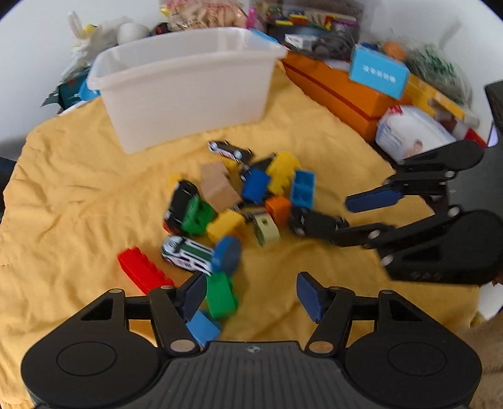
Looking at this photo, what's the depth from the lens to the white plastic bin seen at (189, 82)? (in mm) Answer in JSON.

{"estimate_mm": 251}

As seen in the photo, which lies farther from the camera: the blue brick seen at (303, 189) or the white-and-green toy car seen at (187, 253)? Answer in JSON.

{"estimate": "blue brick"}

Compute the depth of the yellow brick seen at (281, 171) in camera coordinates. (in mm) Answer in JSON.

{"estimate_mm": 252}

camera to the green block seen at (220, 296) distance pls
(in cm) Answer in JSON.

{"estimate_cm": 17.1}

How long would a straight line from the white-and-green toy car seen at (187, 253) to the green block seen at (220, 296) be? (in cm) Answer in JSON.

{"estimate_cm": 5.3}

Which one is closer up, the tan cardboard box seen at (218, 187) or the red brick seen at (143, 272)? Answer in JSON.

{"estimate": "red brick"}

